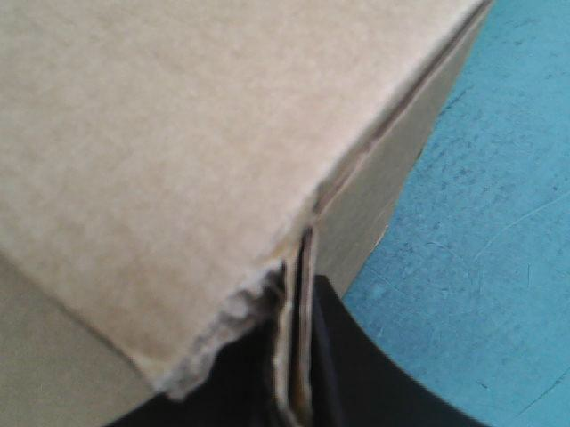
Out of the surface at x=255, y=391 and the surface at x=391, y=231, the one further from the camera is the surface at x=391, y=231.
Out of the surface at x=503, y=137 and the surface at x=385, y=349, the one further from the camera is the surface at x=503, y=137.
A straight line from the surface at x=503, y=137 to the surface at x=473, y=213 would be 55 mm long.
From the lens, the surface at x=473, y=213 is about 261 mm away.
The surface at x=464, y=369 lies at roughly 233 mm from the camera.
The distance between the lens and the surface at x=547, y=179 is 265 mm.
Taking depth into account, the surface at x=385, y=349 and the surface at x=391, y=231 are 66 mm apart.
